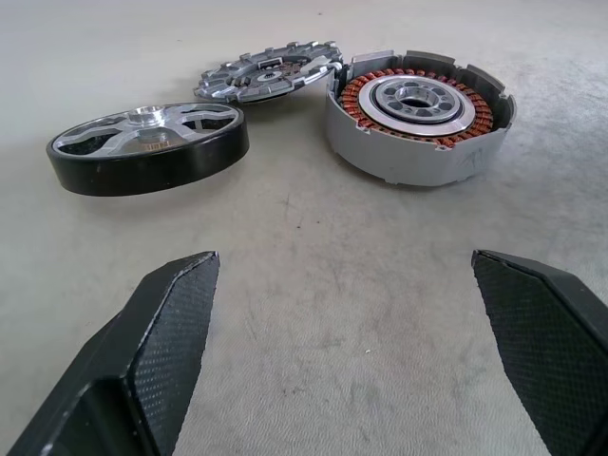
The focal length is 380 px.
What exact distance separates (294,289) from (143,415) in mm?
79

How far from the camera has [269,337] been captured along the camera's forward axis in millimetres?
121

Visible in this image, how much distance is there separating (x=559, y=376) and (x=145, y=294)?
3.08 inches

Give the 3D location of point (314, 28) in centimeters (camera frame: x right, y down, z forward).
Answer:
(0.8, -16.5, 30.1)

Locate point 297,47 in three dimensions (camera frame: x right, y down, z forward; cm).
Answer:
(-0.5, -12.0, 24.3)

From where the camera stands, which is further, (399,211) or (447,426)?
(399,211)

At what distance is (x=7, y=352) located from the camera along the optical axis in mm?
114

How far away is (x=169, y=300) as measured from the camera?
0.071 meters

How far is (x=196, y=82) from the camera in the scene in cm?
23.8

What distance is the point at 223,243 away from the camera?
0.485 feet

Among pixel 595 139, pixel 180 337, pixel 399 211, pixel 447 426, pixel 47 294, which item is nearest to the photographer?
pixel 180 337

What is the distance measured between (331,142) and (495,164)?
0.084 meters

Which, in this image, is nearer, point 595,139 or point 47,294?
point 47,294

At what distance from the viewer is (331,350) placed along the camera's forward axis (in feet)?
0.390

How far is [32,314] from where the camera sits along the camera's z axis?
0.123m

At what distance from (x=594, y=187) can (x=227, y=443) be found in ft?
0.644

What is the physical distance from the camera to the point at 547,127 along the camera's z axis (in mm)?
214

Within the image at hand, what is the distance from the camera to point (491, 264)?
9.0cm

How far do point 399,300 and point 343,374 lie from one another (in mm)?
35

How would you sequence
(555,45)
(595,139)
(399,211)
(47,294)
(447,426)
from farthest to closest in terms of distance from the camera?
(555,45)
(595,139)
(399,211)
(47,294)
(447,426)

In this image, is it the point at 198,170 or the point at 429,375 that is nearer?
the point at 429,375

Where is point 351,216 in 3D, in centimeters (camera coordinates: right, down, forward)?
(2.0, -0.6, 16.2)

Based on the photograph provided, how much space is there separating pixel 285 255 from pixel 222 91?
0.388ft
